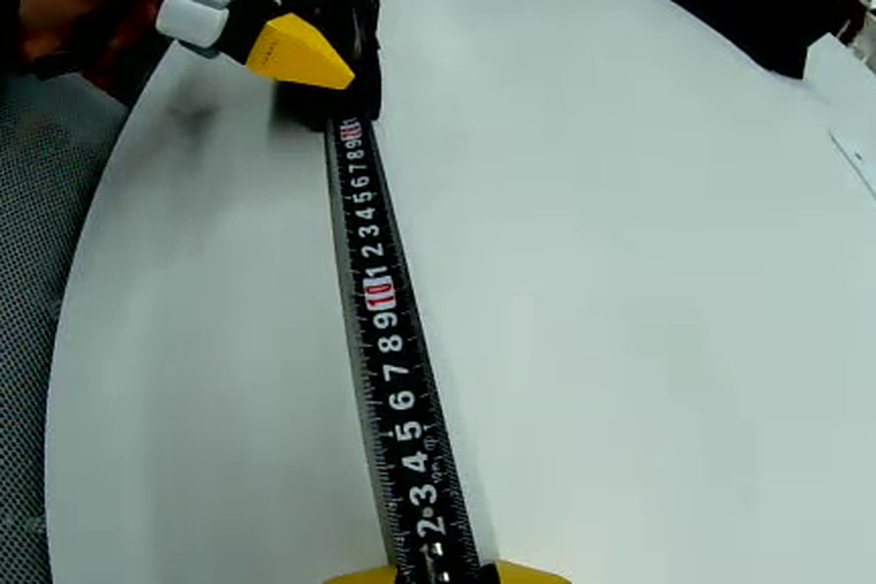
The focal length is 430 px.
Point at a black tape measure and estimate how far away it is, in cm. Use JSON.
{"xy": [408, 447], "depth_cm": 11.9}
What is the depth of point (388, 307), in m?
0.14
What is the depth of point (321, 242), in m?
0.17
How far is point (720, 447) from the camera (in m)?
0.14
